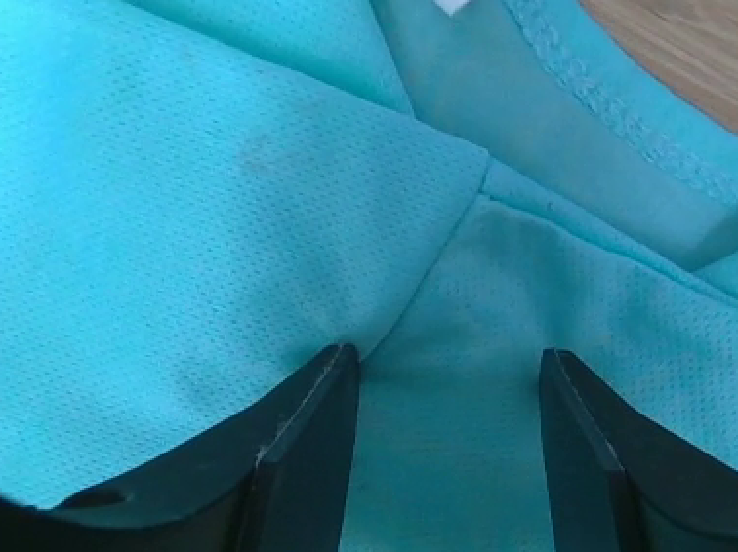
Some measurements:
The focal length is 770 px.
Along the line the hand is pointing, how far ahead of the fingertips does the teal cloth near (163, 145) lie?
2.3 cm
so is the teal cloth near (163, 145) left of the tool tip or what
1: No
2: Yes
2
